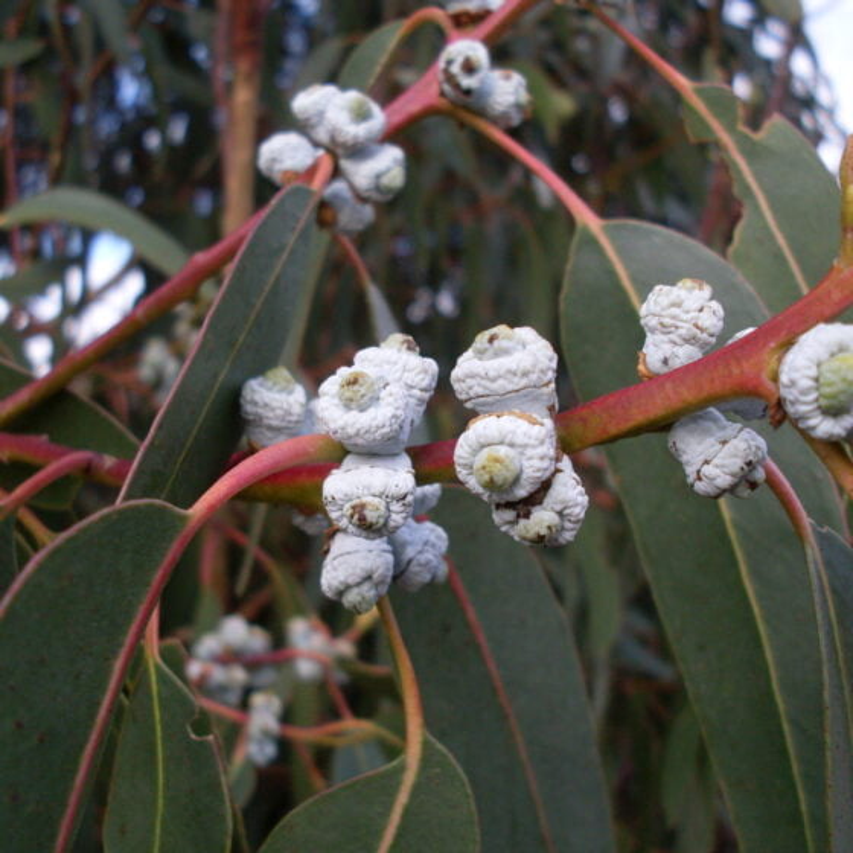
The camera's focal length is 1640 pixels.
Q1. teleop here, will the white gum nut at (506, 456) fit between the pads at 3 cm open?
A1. yes

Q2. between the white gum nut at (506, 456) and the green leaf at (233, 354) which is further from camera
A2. the green leaf

